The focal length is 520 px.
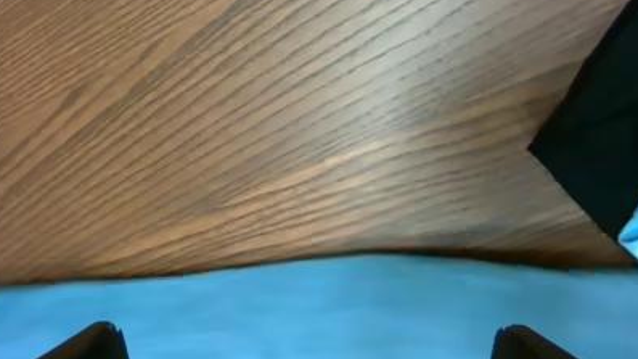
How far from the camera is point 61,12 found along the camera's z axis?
0.36 meters

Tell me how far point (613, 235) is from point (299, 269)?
0.628 ft

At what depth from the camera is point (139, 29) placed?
348 millimetres

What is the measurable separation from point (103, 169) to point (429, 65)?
0.804 ft

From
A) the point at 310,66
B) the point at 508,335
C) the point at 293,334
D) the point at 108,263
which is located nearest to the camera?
the point at 508,335

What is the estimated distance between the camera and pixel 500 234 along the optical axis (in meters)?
0.32

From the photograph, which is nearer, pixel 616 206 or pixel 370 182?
pixel 616 206

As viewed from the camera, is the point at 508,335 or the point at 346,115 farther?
the point at 346,115

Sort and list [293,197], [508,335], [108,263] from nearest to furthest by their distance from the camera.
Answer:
[508,335], [293,197], [108,263]

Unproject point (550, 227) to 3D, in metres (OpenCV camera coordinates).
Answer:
(0.138, 0.028, 0.314)

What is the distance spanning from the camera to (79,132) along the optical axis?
1.246ft

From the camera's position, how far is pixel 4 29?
0.37 metres

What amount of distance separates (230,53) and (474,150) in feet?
0.54

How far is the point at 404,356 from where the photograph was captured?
357mm

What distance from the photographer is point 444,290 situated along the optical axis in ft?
1.11

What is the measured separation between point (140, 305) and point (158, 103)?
15.8 centimetres

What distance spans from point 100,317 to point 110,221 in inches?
3.24

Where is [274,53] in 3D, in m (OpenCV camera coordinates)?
(-0.029, -0.080, 0.329)

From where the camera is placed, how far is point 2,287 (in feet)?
1.43

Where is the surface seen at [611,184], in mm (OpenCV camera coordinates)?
(157, 2, 282)

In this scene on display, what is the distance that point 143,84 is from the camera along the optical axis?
14.05 inches

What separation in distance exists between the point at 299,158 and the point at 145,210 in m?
0.13

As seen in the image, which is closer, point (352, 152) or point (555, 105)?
point (555, 105)
